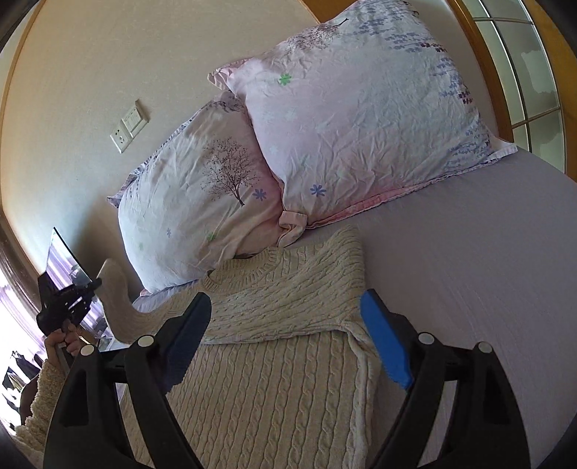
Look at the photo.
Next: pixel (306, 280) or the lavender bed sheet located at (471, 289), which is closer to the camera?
The lavender bed sheet located at (471, 289).
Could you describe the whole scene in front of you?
I'm looking at a bed with two patterned pillows propped up at the back and a beige long-sleeved garment laid out in front of them. My dark gripper fingers show at the bottom edge, and another dark gripper is near the end of a sleeve on the left. There is a white outlet on the wall and a paned window at the upper right.
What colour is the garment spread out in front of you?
The garment is beige.
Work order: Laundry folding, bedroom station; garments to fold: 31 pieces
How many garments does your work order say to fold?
The work order says to fold 31 pieces.
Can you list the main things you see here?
Bed, two pillows, long-sleeved garment, wall outlet, robot gripper.
